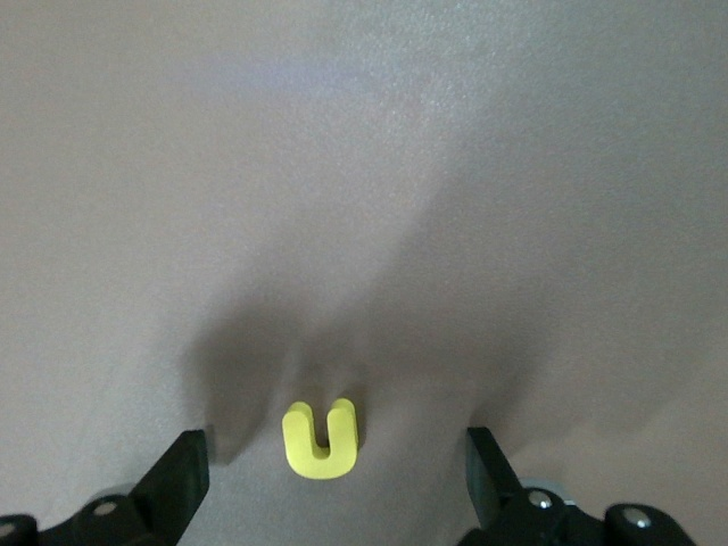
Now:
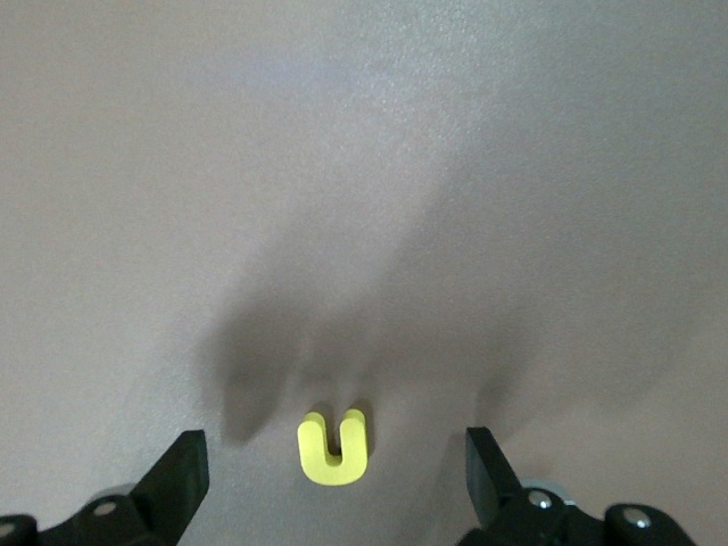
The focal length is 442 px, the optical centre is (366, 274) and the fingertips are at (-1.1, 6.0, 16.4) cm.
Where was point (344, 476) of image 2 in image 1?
[332, 469]
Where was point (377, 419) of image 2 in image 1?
[372, 417]
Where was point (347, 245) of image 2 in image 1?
[343, 247]
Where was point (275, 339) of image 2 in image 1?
[267, 340]
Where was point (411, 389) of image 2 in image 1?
[408, 391]
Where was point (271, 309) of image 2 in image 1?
[263, 309]
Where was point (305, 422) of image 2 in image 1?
[290, 412]
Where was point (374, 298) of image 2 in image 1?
[371, 301]
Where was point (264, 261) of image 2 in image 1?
[256, 262]
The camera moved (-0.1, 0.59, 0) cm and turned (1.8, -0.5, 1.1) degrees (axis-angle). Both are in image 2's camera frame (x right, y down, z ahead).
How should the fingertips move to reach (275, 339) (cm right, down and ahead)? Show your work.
Match in image 1: (267, 340)
Lens distortion: small
With the camera's turn undone = (267, 340) rotated by (-1.8, 0.5, -1.1) degrees = (272, 356)
Disparity in y = 356 - 339 = 17 px
Pixels from centre = 356 - 274 = 82 px
Depth = (focal length * move down - pixels from centre * move ahead) / disparity = (442 * 0.59 - 82 * 0) / 17 = (260.78 - 0) / 17 = 260.78 / 17 = 15.3 cm
Right of the camera = (x - centre x) * depth / focal length = (275 - 366) * 15.3 / 442 = -3.1 cm
Down from the camera = (y - centre y) * depth / focal length = (339 - 274) * 15.3 / 442 = 2.2 cm
Offset = (right, down, depth) - fingertips = (-3.1, 2.2, 15.3) - (-1.1, 6.0, 16.4) = (-2.0, -3.8, -1.1) cm
Is that point where the fingertips would close? no
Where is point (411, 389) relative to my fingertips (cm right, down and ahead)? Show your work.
Match in image 1: (408, 391)
Lens distortion: small
With the camera's turn undone = (408, 391) rotated by (-1.8, 0.5, -1.1) degrees = (415, 405)
Disparity in y = 405 - 389 = 16 px
Pixels from centre = 405 - 274 = 131 px
Depth = (focal length * move down - pixels from centre * move ahead) / disparity = (442 * 0.59 - 131 * 0) / 16 = (260.78 - 0) / 16 = 260.78 / 16 = 16.3 cm
Right of the camera = (x - centre x) * depth / focal length = (411 - 366) * 16.3 / 442 = 1.7 cm
Down from the camera = (y - centre y) * depth / focal length = (389 - 274) * 16.3 / 442 = 4.2 cm
Offset = (right, down, depth) - fingertips = (1.7, 4.2, 16.3) - (-1.1, 6.0, 16.4) = (2.8, -1.8, -0.1) cm
Is that point where the fingertips would close? maybe
